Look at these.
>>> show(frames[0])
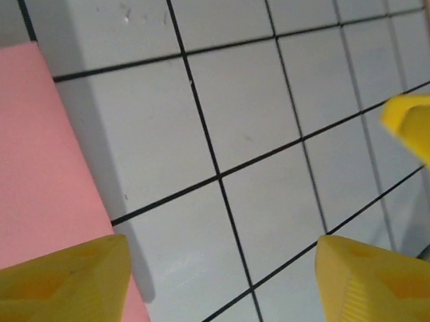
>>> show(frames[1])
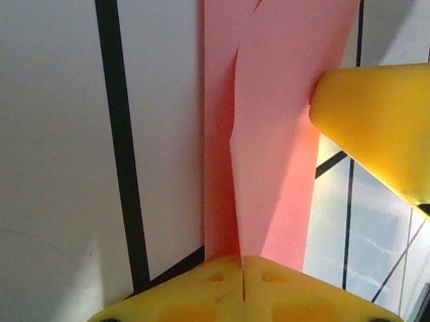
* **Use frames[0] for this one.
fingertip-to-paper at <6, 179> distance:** 15.8 centimeters.
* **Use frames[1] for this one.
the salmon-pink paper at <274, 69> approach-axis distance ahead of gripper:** 2.4 centimeters.
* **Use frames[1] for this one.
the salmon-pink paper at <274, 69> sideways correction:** Right: 0.9 centimeters.
